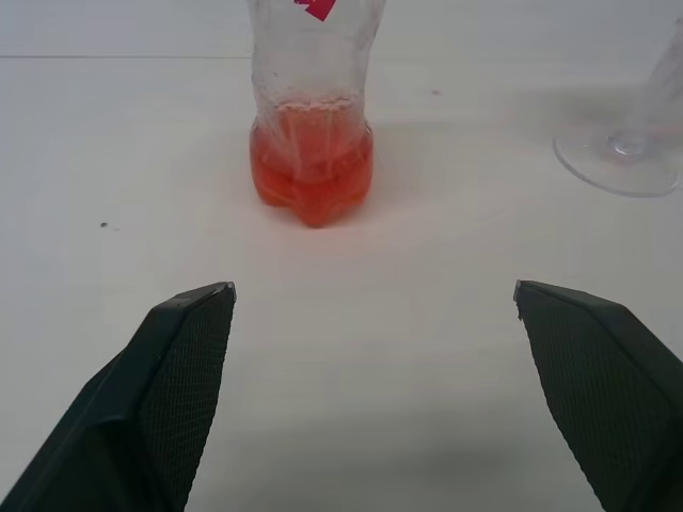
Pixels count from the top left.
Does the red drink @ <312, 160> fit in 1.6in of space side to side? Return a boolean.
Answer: false
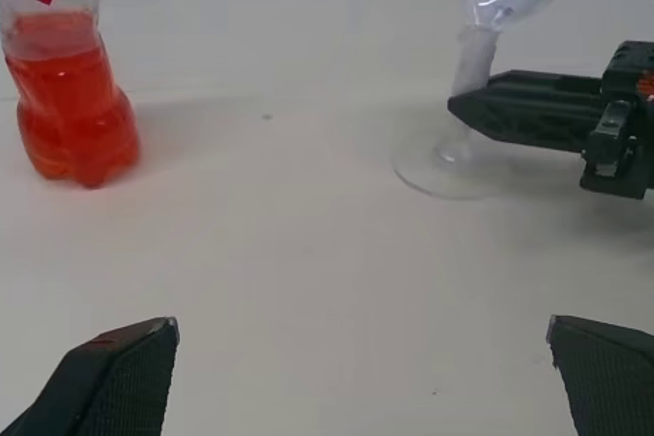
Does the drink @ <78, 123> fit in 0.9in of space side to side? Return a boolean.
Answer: false
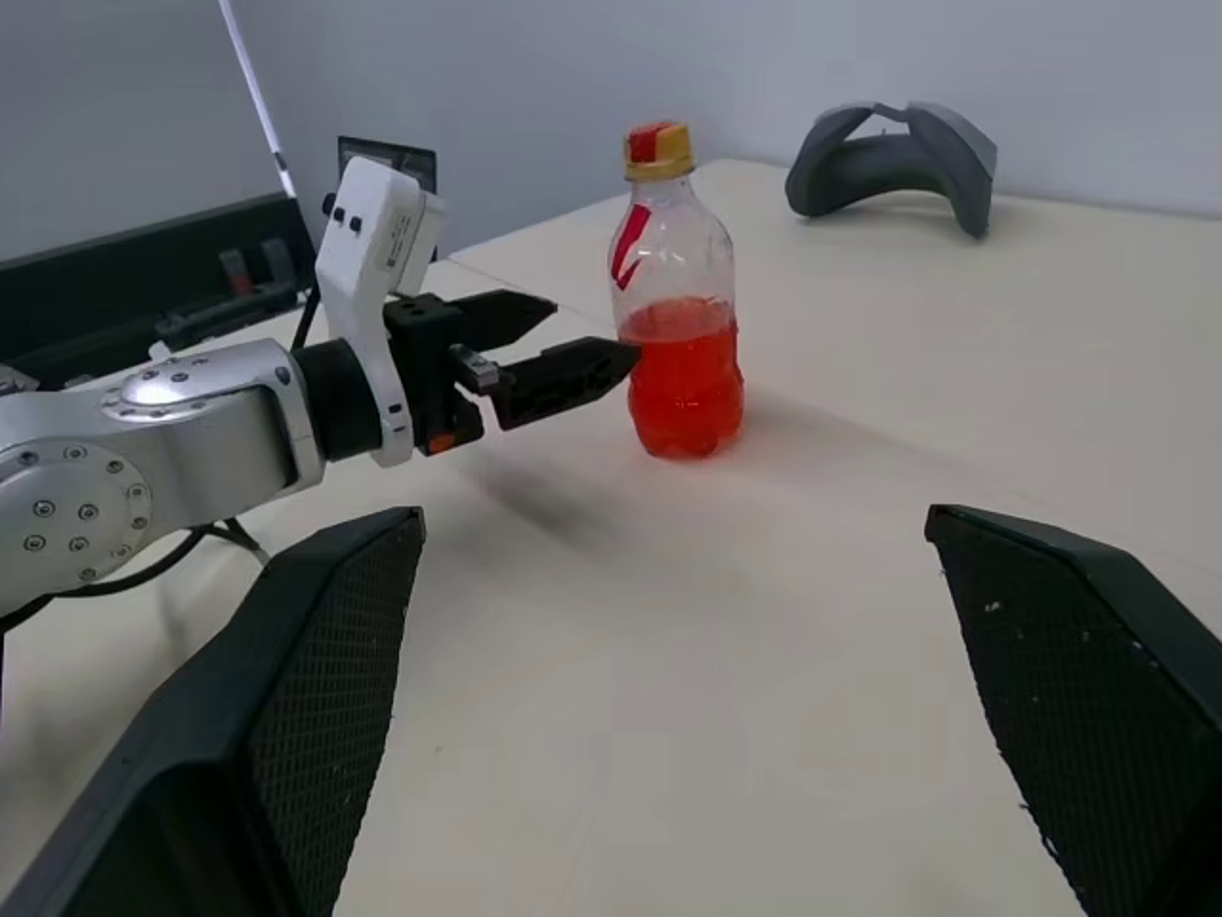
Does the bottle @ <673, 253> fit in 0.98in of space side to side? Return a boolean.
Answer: false
